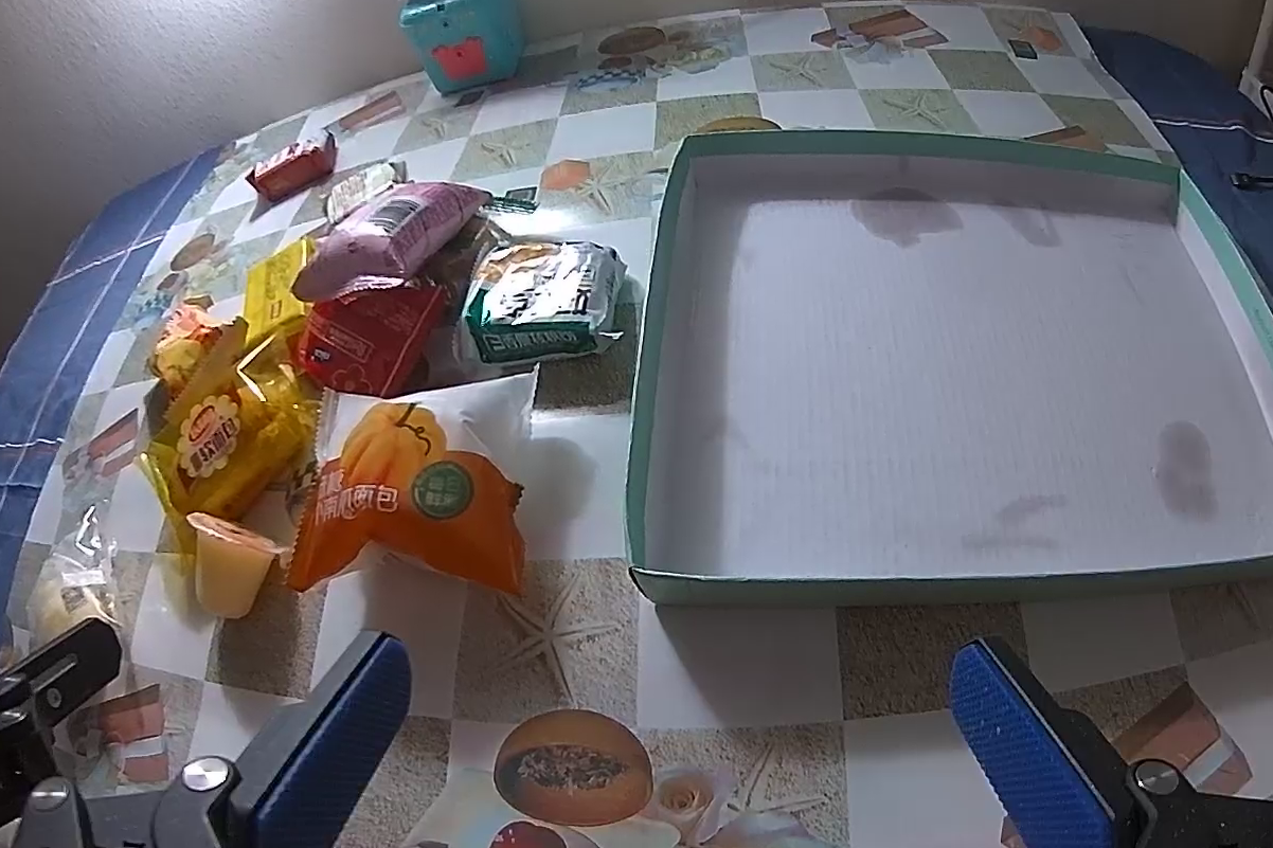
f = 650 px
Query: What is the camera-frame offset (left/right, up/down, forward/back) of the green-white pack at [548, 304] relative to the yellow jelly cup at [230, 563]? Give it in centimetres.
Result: right by 12.4cm, up by 10.5cm, forward by 4.8cm
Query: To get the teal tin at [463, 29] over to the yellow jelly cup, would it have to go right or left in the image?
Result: left
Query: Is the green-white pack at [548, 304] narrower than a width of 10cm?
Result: yes
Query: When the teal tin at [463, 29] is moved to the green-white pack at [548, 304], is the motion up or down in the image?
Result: down
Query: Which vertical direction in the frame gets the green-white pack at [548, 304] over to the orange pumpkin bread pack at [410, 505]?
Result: down
